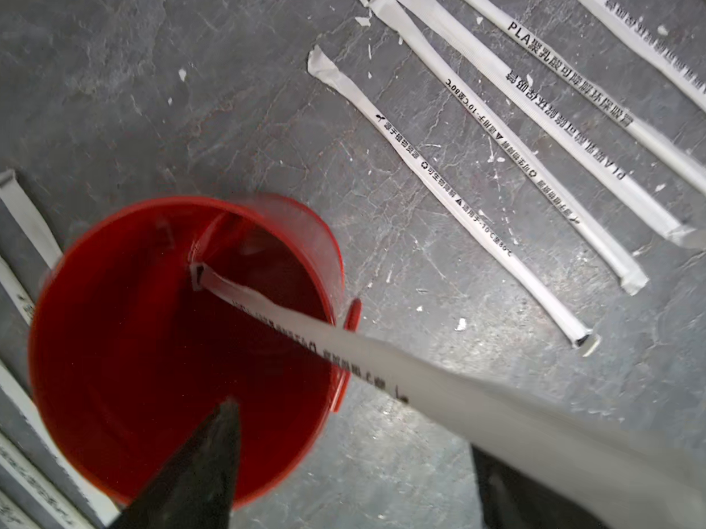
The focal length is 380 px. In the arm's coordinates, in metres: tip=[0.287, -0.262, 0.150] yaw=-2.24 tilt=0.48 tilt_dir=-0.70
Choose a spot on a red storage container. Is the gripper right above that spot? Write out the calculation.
Red storage container: at (94, 385)
Spot straight below the gripper: (352, 307)
Offset right in the picture ≈ -0.092 m
Offset up in the picture ≈ -0.006 m
Picture right, in the arm's axes = (cos(yaw), sin(yaw)) = (cos(-2.24), sin(-2.24)) = (-0.620, -0.784)
Picture up, in the arm's axes = (-sin(yaw), cos(yaw)) = (0.784, -0.620)
Move = offset right × picture right + offset up × picture up = -0.092 × (-0.620, -0.784) + (-0.006) × (0.784, -0.620) = (0.052, 0.076) m
Target = tip + move = (0.287, -0.262) + (0.052, 0.076) = (0.339, -0.186) m
Length of the move = √(0.052² + 0.076²) = 0.092 m
Lined up (within 0.02 m)? 0.092 ≥ 0.02, so no
